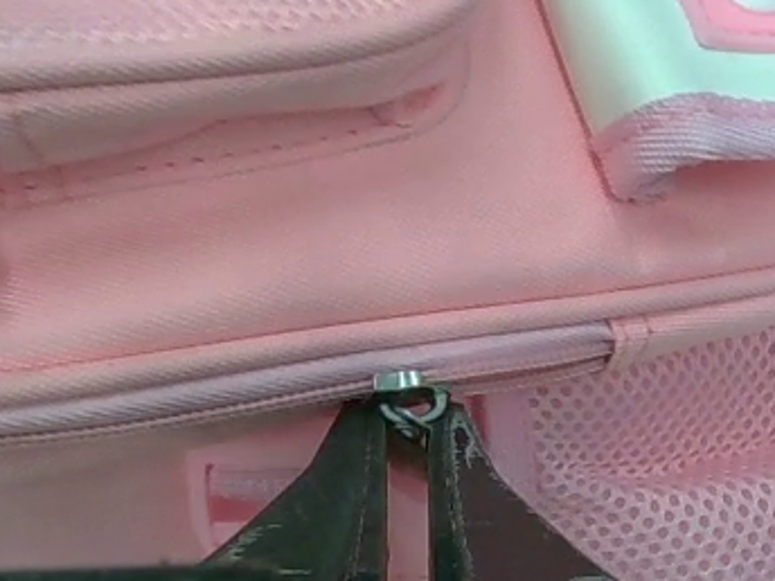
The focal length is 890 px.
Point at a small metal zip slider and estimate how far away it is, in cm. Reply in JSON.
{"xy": [413, 401], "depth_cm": 12.9}
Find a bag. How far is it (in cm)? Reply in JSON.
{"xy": [143, 113], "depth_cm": 10.5}
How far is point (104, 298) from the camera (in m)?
0.118
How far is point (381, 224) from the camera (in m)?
0.127
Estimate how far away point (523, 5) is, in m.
0.139
